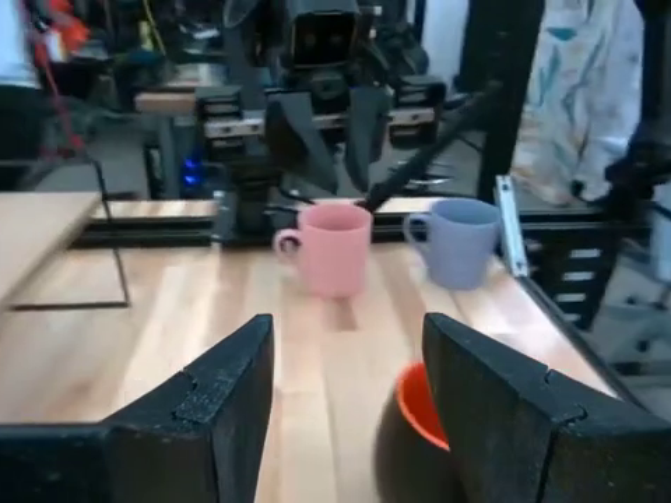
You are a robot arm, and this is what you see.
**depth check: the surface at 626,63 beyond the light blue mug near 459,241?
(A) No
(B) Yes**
B

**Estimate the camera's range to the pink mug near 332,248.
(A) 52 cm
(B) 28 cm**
A

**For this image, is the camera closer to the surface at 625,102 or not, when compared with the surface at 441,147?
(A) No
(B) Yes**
A

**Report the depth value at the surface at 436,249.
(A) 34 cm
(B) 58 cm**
B

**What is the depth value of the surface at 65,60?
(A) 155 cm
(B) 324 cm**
B

